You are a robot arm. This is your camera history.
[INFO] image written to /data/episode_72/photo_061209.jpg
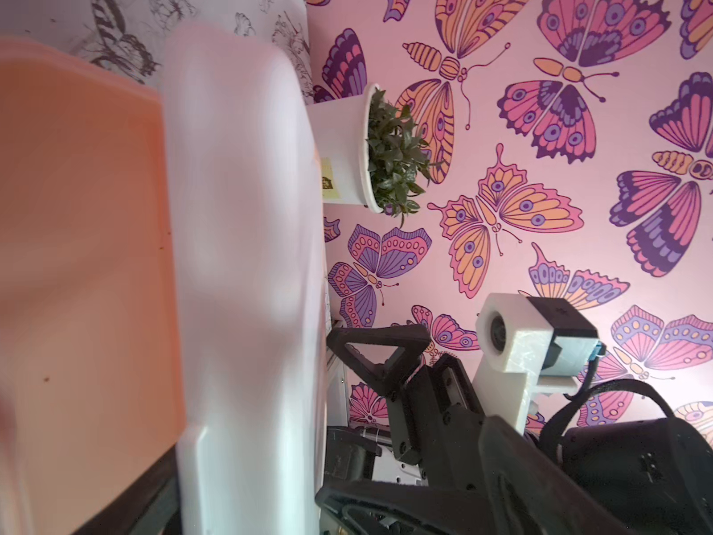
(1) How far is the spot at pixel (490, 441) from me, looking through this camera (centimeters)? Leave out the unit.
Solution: 9
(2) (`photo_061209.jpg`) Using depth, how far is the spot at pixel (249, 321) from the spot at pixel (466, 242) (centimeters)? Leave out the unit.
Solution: 57
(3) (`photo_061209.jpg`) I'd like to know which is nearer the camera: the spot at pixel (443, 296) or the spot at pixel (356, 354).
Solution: spot at pixel (356, 354)
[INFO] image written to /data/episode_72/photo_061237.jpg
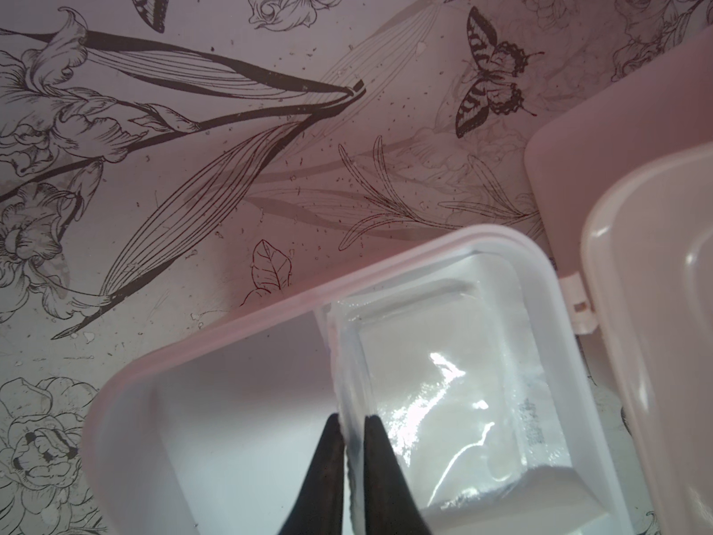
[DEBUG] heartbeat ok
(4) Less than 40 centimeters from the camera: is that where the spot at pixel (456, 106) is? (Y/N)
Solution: Y
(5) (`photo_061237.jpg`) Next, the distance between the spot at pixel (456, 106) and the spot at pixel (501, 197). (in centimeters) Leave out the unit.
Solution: 7
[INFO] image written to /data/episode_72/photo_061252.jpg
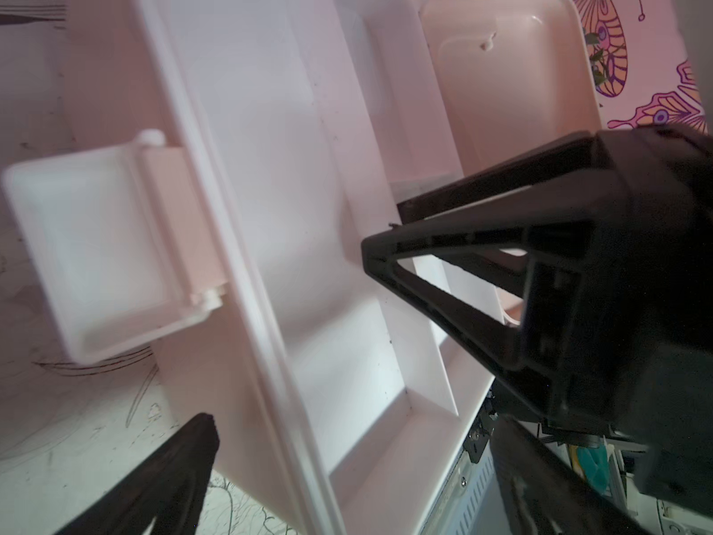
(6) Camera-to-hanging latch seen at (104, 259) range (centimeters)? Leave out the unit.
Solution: 7
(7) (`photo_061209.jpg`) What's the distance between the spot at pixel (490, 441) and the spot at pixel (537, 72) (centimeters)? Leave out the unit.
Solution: 57
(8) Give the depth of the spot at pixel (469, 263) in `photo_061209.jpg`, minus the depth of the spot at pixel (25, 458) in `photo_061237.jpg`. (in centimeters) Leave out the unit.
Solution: 39
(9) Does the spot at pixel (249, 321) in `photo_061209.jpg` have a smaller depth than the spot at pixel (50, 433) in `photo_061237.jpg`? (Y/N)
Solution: Y
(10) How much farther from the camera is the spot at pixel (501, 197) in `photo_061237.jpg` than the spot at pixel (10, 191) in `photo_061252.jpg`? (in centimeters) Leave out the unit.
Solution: 17
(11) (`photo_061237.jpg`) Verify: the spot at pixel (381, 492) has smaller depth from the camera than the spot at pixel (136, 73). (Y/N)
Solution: Y
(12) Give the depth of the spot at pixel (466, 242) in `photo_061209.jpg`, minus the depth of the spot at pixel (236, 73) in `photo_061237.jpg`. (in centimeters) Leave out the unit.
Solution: 38
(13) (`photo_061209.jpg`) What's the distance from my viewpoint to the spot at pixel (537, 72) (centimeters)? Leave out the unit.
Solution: 48
